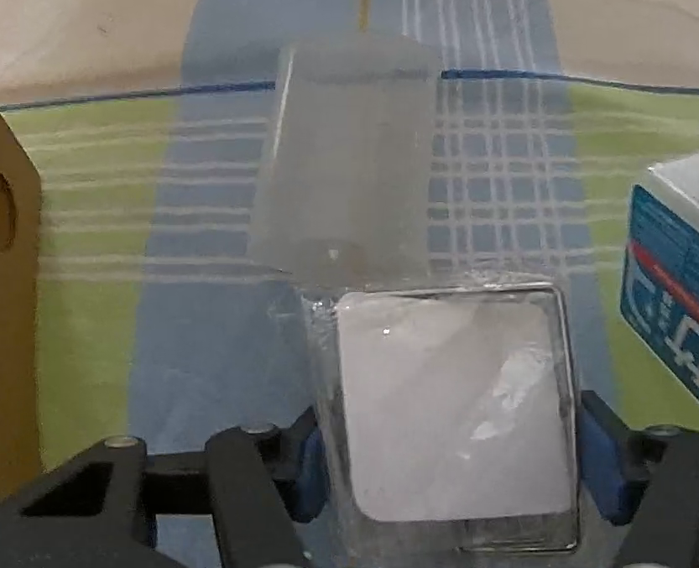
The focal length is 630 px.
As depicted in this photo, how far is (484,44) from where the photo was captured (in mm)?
217

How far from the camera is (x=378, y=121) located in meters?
0.21

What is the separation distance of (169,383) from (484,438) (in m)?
0.10

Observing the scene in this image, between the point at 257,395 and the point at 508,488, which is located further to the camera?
the point at 257,395

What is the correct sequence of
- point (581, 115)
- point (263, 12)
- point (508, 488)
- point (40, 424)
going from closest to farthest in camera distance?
point (508, 488) < point (40, 424) < point (581, 115) < point (263, 12)

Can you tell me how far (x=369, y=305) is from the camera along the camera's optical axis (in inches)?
5.41

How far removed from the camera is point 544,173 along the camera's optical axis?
0.20m

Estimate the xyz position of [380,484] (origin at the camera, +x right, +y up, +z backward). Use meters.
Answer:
(0.006, -0.042, -0.127)

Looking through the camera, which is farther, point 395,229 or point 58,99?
point 58,99

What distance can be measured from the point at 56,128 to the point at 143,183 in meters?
0.05

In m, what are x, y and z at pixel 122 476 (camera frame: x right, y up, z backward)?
(-0.036, -0.029, -0.089)

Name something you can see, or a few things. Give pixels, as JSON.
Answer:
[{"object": "see-through lid", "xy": [346, 163]}, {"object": "small clear plastic case", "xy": [447, 411]}]

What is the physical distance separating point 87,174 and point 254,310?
0.08 meters

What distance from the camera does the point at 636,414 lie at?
0.17 m

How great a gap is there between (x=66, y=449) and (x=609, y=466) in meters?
0.15

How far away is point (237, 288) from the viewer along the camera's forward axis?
7.39 inches

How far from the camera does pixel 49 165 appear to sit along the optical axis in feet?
0.69

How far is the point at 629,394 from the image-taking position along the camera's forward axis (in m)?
0.17
